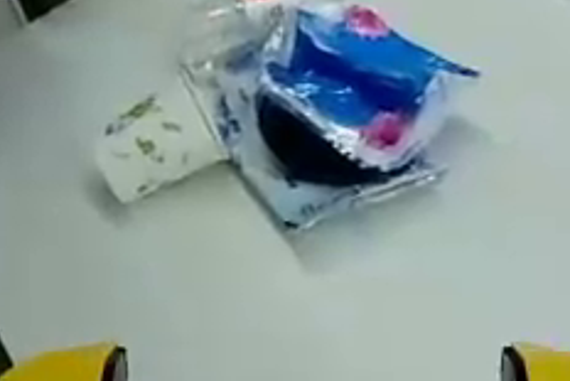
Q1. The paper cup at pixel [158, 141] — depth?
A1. Around 32.9 cm.

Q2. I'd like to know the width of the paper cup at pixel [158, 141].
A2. Close to 5.5 cm.

